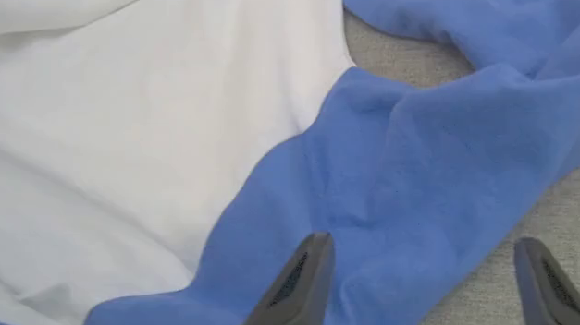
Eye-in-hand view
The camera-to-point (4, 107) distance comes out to 0.327 m.
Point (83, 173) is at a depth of 0.265 m.
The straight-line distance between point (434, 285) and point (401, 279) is 0.012 m.
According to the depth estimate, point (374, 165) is 0.190 m from the camera.
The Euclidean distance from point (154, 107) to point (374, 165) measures 0.133 m.
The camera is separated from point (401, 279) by 0.154 m.
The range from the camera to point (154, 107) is 0.268 m.
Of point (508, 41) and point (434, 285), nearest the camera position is point (434, 285).
